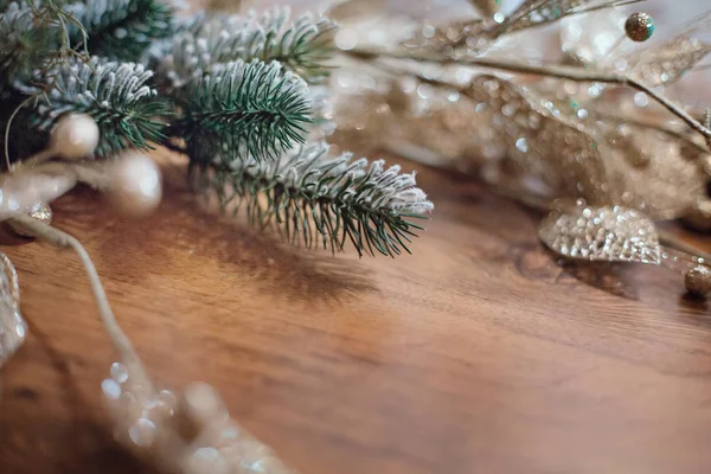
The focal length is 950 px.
| the small gold ball @ x=37, y=215 actual length | 1.3 cm. |
| the cream colored bead @ x=134, y=184 span across | 1.7 cm. |
| the thin wire stem @ x=93, y=282/the shiny gold foil leaf @ x=602, y=235 farther from lens | The shiny gold foil leaf. |
| less depth (the small gold ball @ x=37, y=215 vs the glittery leaf decoration @ x=542, y=140) | The small gold ball. |
